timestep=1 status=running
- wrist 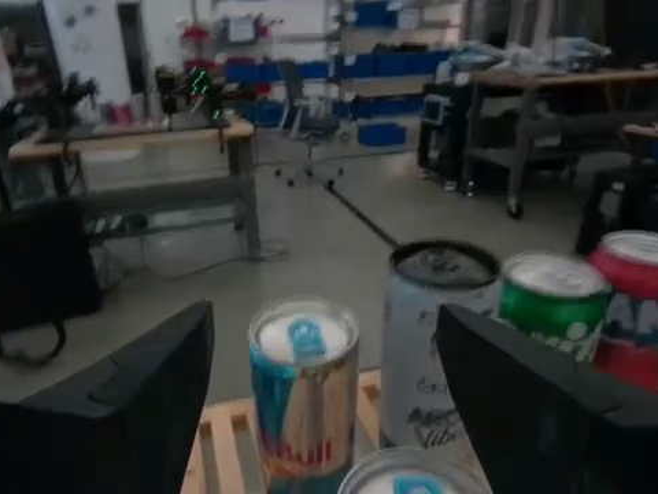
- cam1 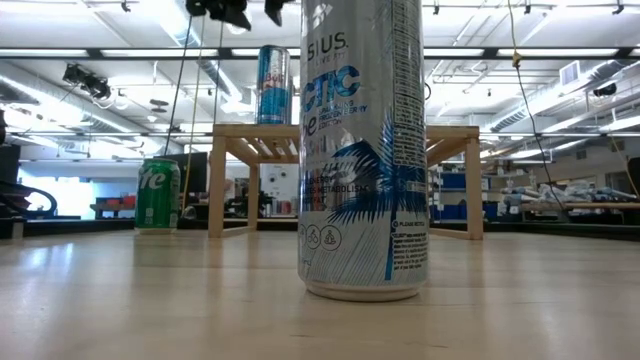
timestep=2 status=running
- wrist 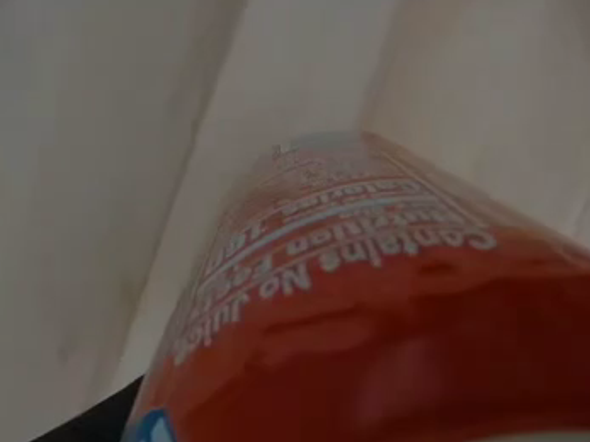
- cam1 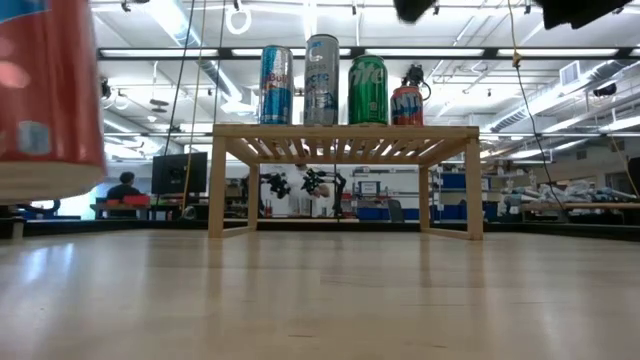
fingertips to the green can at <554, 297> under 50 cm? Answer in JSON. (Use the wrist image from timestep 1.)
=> {"answer": true}
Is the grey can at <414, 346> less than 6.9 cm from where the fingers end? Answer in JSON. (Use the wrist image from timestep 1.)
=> {"answer": false}
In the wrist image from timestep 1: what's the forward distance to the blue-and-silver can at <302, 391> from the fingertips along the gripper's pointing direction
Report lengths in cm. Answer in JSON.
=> {"answer_cm": 6.4}
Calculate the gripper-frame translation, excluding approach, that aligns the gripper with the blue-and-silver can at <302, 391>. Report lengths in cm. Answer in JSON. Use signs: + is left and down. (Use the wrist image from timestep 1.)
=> {"left_cm": 0.8, "down_cm": 6.8}
